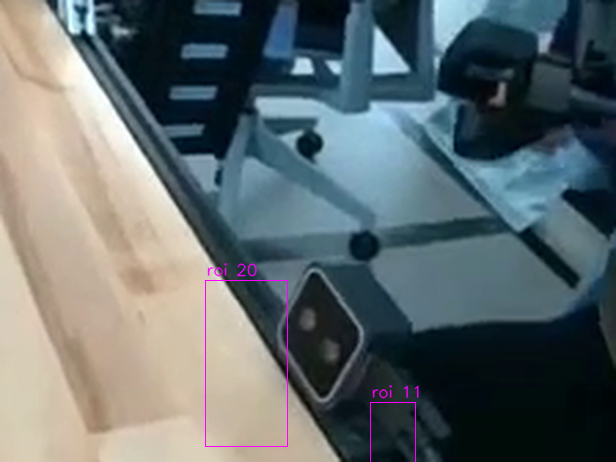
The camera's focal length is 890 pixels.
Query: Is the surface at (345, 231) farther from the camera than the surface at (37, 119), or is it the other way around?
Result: I think the surface at (345, 231).
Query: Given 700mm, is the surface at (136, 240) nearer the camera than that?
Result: Yes
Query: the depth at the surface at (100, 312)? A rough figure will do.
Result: It's roughly 416mm from the lens.
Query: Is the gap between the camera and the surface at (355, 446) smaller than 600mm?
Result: Yes
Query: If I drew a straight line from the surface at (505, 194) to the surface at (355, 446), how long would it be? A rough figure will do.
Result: approx 2488mm
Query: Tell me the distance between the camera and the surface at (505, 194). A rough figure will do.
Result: I'd estimate 2809mm.
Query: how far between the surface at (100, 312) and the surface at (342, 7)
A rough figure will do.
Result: Somewhere around 1360mm.
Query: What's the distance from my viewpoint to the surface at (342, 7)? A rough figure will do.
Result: 1684mm or so.
